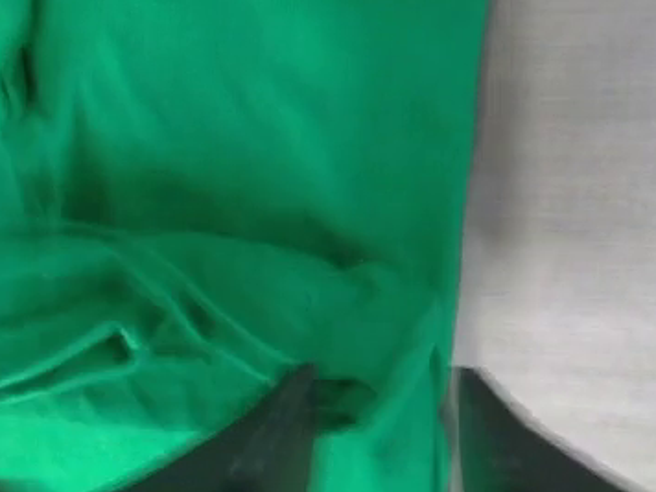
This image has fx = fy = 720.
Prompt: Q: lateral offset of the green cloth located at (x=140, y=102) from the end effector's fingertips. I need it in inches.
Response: left: 2

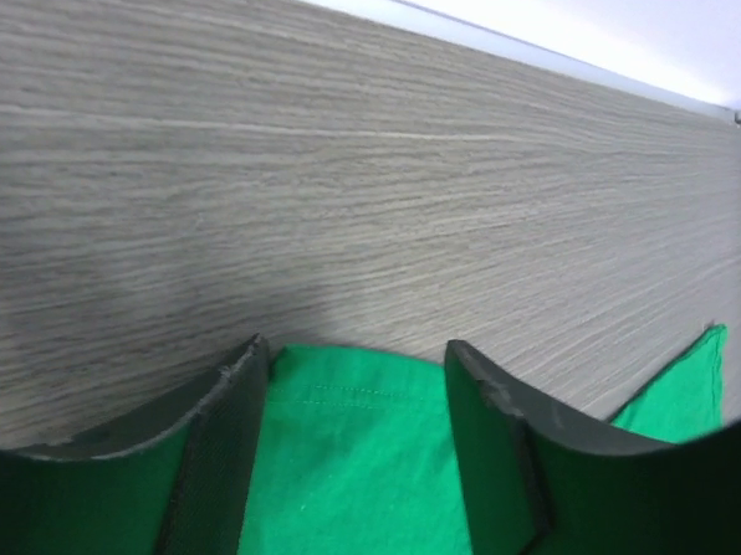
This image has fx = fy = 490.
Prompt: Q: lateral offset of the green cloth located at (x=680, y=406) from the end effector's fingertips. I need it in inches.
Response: right: 11

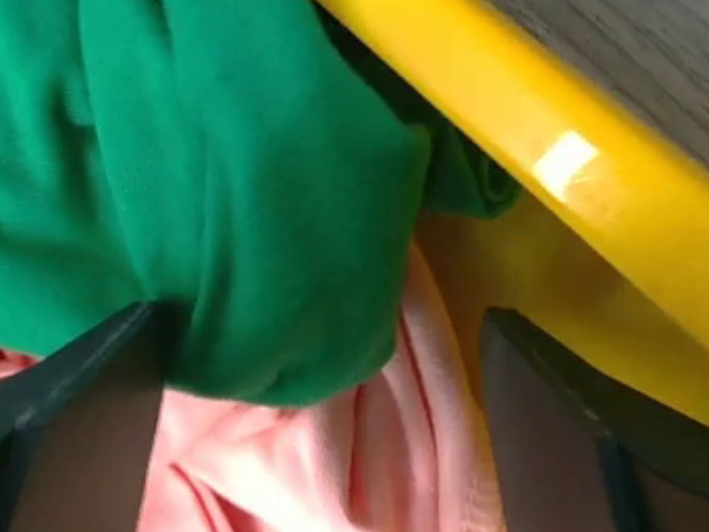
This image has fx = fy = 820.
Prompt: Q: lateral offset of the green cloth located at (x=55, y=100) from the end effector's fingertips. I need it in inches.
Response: left: 2

